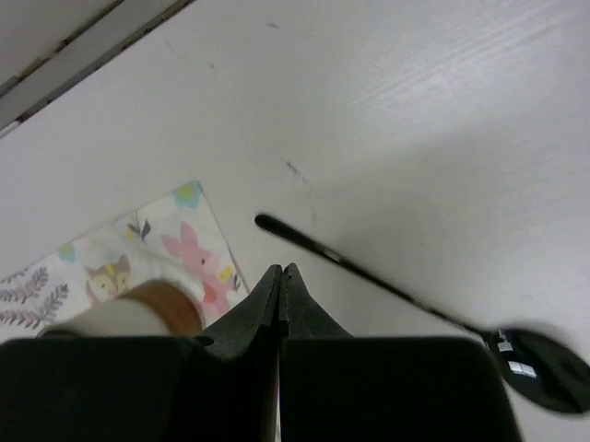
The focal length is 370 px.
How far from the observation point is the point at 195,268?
26.4cm

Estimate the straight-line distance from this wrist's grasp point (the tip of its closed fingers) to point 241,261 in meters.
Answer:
0.107

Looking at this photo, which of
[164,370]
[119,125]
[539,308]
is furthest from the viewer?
[119,125]

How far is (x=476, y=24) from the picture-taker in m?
0.175

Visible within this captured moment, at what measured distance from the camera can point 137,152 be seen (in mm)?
257

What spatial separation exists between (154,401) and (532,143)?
0.205 meters

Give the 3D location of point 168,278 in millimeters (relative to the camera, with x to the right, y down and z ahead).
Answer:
(-97, 41, 275)

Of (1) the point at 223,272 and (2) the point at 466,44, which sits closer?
(2) the point at 466,44

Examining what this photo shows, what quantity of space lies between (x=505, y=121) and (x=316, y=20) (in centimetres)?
11.3

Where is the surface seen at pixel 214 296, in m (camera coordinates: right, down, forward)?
(-0.060, 0.053, 0.264)

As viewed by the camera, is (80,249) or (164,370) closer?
(164,370)

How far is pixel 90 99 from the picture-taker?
26.0cm

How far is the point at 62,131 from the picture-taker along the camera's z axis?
276mm

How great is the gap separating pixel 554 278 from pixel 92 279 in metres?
0.327

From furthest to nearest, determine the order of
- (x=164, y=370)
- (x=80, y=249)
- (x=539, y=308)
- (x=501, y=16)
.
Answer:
(x=80, y=249) > (x=539, y=308) > (x=501, y=16) > (x=164, y=370)

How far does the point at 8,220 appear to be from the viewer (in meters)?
0.320

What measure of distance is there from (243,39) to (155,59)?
6.5 centimetres

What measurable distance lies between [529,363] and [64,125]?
13.64 inches

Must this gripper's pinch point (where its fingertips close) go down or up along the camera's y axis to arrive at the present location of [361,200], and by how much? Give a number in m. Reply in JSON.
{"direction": "up", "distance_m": 0.033}

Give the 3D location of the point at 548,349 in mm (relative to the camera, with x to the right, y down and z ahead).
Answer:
(134, 67, 191)

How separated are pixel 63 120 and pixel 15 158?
0.222ft

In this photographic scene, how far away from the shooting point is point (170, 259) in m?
0.270

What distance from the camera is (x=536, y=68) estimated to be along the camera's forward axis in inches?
6.76

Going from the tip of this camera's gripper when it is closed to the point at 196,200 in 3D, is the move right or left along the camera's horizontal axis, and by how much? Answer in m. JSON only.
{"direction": "left", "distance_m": 0.063}

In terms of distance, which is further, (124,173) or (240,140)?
(124,173)

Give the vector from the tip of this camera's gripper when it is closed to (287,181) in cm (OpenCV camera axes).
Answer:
(-0.1, -4.5, 7.7)

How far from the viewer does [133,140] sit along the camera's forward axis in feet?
0.839
